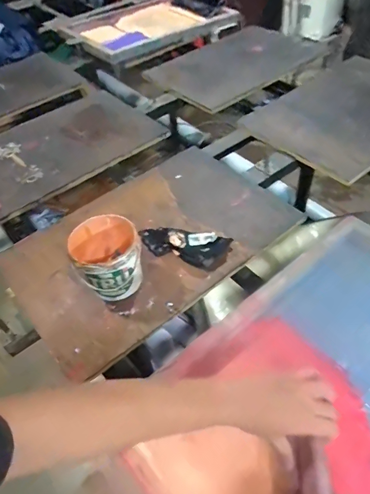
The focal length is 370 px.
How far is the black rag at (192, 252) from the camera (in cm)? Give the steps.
Edges: (139, 231), (225, 256)
True span: about 18.9 cm
Apparent span = sqrt((225 - 139)^2 + (256 - 231)^2) = 90 px
Distance = focal length * true span / apparent span = 370 * 18.9 / 90 = 77.7 cm
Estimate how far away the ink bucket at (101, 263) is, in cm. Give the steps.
Edges: (107, 214), (107, 302)
True span: about 16.8 cm
Apparent span = 302 - 214 = 88 px
Distance = focal length * true span / apparent span = 370 * 16.8 / 88 = 70.6 cm
